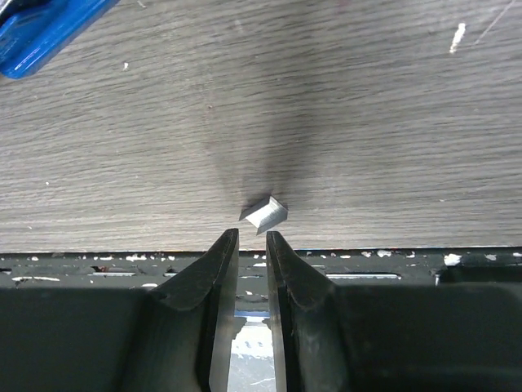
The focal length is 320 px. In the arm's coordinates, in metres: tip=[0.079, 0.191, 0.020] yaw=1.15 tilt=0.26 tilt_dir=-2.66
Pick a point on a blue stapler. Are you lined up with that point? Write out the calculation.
Blue stapler: at (37, 28)
Where the gripper would land: (257, 218)
Offset right in the picture ≈ -0.072 m
Offset up in the picture ≈ 0.086 m
Picture right, in the arm's axes = (cos(yaw), sin(yaw)) = (cos(1.15), sin(1.15)) = (0.408, 0.913)
Picture up, in the arm's axes = (-sin(yaw), cos(yaw)) = (-0.913, 0.408)
Move = offset right × picture right + offset up × picture up = -0.072 × (0.408, 0.913) + 0.086 × (-0.913, 0.408) = (-0.108, -0.031) m
Target = tip + move = (0.079, 0.191) + (-0.108, -0.031) = (-0.029, 0.160) m
Length of the move = √((-0.108)² + (-0.031)²) = 0.112 m
Lined up (within 0.02 m)? 0.112 ≥ 0.02, so no
